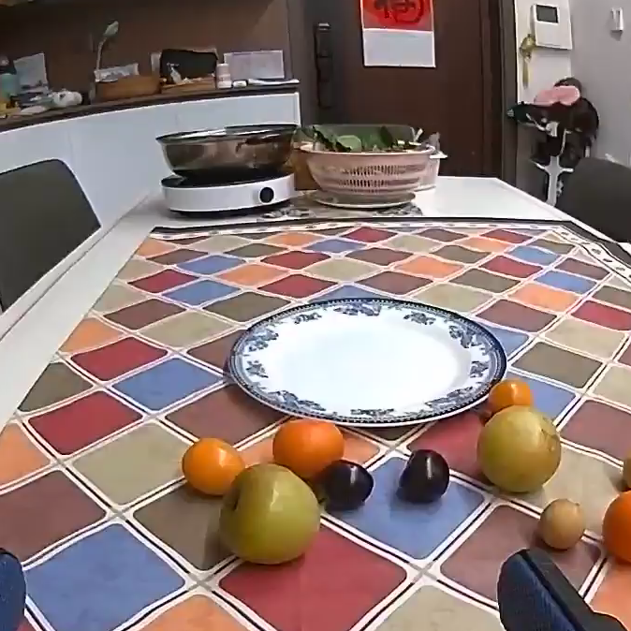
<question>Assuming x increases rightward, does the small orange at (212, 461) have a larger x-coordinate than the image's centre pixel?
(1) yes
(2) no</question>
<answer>(2) no</answer>
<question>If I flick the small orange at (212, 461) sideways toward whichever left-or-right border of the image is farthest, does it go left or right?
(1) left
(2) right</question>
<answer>(2) right</answer>
